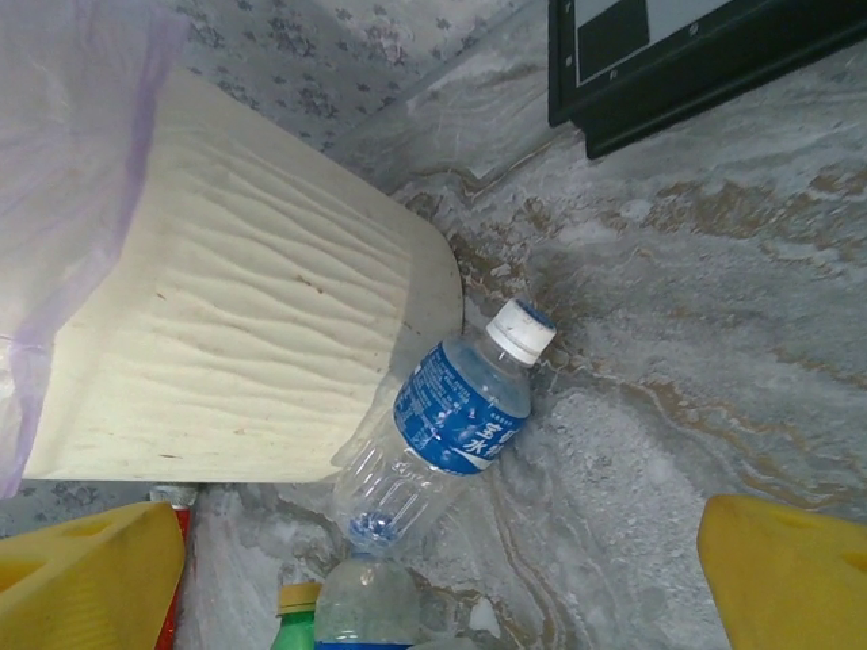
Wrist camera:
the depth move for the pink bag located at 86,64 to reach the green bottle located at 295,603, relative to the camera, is farther
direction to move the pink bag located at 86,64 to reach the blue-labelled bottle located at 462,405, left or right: right
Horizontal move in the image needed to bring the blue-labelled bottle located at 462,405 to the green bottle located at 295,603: left.
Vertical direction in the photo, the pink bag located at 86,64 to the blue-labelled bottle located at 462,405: down.
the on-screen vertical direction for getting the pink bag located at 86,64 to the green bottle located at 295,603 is down
